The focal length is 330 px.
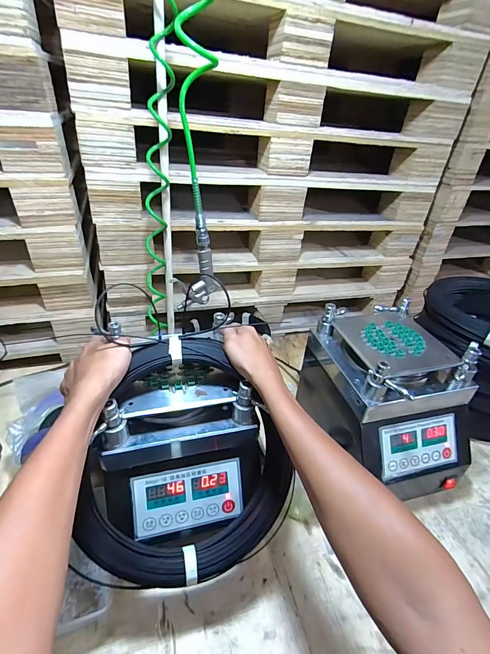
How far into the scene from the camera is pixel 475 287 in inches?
33.40

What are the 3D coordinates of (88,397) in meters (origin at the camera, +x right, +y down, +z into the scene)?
(-0.163, 0.073, 0.346)

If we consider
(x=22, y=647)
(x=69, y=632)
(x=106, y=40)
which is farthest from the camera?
(x=106, y=40)

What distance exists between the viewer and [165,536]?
47.1cm

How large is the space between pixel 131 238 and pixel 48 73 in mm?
370

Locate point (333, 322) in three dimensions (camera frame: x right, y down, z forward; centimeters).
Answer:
(17.3, -0.9, 64.8)

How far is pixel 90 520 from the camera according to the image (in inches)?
16.01

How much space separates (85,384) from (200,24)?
1.011 m

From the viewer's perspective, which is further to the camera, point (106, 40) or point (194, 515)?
point (106, 40)

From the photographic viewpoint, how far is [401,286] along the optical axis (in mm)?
1243

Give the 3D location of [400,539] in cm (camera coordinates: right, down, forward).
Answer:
(12.2, 16.6, 26.0)

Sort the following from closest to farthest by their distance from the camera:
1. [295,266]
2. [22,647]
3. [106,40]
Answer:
[22,647], [106,40], [295,266]

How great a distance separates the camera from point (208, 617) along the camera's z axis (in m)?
0.476

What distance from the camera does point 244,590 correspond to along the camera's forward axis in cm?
51.1

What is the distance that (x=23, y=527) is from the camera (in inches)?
8.89

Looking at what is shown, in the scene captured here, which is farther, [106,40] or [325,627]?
[106,40]

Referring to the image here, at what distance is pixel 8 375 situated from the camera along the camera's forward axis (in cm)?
85.6

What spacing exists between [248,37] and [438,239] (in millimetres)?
845

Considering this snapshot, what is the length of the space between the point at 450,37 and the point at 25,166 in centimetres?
104.9

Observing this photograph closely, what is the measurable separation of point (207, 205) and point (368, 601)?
114.9cm

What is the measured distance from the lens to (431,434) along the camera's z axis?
58.0 cm

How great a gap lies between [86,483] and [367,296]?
1086 mm

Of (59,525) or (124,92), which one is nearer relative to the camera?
(59,525)
